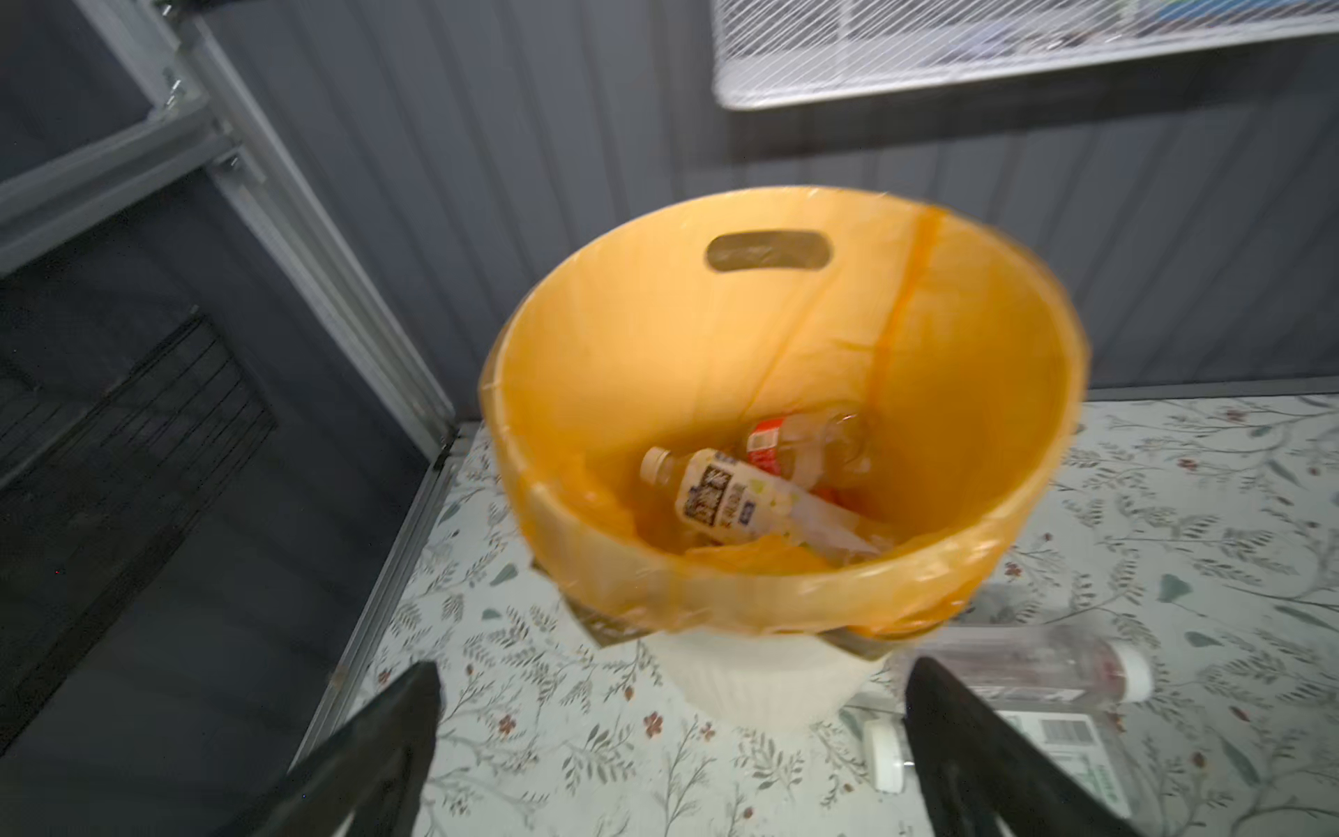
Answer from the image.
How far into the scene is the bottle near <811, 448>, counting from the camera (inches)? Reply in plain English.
Estimated at 15.0 in.
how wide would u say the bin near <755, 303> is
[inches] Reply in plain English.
About 9.0 in, judging by the image.
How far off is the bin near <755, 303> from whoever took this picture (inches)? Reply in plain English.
The bin near <755, 303> sits about 14.3 in away.
